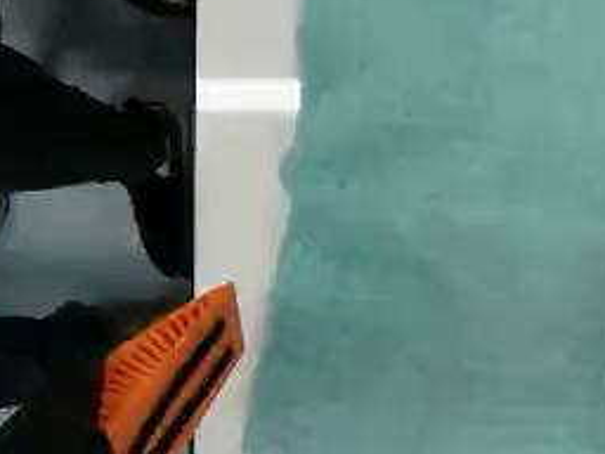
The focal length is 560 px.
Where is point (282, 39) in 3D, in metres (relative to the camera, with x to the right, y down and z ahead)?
(-0.007, -0.071, 0.216)

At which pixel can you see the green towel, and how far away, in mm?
(549, 154), 167 mm

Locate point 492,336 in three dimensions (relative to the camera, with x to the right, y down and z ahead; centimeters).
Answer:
(6.1, 3.6, 18.0)

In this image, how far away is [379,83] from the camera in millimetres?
186

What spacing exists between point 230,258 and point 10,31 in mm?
1061

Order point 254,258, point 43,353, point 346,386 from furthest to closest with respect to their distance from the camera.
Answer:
point 43,353 > point 254,258 > point 346,386

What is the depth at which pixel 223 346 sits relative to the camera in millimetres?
190

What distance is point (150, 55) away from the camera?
41.61 inches

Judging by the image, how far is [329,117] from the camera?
7.59 inches

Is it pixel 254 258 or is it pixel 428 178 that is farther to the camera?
pixel 254 258

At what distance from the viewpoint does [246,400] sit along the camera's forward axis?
22.6cm

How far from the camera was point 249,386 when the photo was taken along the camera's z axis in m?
0.225

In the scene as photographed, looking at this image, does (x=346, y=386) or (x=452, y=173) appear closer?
(x=452, y=173)

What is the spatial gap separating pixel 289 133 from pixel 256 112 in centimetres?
1.5

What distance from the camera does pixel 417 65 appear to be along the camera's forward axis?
18.2 cm

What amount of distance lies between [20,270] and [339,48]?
3.529 feet

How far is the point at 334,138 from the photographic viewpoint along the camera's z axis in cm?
19.0

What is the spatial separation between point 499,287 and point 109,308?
93.4cm
